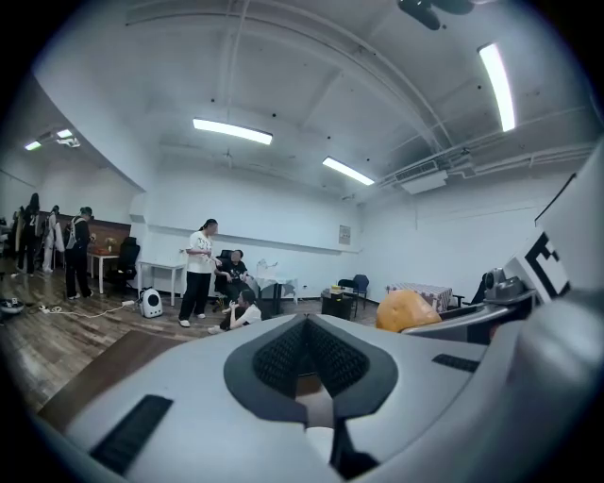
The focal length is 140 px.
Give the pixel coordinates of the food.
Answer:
(408, 310)

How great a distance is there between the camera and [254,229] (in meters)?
3.455

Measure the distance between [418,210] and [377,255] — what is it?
1776 millimetres

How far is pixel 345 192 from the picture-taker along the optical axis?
14.295ft

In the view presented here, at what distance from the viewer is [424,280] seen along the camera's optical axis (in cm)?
286.2

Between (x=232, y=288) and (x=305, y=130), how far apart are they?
11.134 feet

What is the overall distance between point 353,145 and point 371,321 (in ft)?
12.734

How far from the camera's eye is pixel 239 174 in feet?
10.877

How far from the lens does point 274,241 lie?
3.654 metres

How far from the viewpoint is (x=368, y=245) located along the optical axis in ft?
14.807

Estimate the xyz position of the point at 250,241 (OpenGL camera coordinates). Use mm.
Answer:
(-1371, 12, -3451)

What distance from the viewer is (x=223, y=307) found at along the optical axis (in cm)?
252.9

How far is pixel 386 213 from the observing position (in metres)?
4.058

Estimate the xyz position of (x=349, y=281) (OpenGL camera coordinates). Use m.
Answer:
(0.996, -0.880, -3.065)

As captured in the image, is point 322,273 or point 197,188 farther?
point 322,273

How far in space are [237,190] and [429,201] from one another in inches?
194.81

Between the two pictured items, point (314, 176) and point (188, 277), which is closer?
point (188, 277)

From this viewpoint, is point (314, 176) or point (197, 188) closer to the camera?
point (197, 188)
